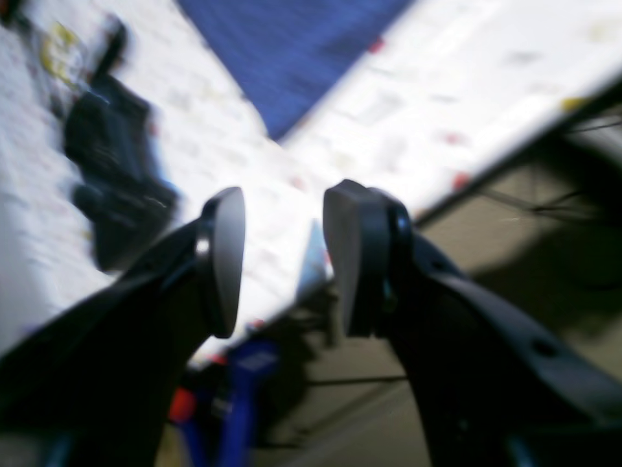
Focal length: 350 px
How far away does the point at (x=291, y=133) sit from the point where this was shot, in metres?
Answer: roughly 0.221 m
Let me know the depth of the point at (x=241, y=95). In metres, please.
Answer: roughly 0.240 m
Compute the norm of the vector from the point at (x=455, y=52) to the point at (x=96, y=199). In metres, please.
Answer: roughly 0.245 m
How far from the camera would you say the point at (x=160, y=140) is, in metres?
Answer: roughly 0.282 m
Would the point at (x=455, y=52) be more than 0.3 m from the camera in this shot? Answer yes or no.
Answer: no
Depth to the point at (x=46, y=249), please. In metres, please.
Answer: roughly 0.383 m
